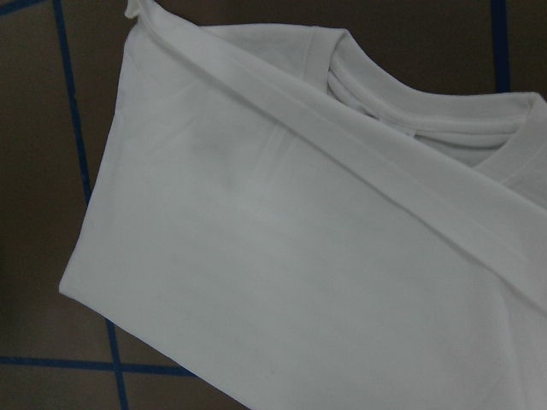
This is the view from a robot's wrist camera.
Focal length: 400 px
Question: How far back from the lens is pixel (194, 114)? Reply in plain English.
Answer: Pixel (194, 114) has a depth from the camera of 362 millimetres.

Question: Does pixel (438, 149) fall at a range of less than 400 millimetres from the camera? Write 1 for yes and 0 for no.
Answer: 1

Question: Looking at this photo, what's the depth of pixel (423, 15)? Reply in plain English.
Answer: Looking through the camera, pixel (423, 15) is about 301 millimetres away.

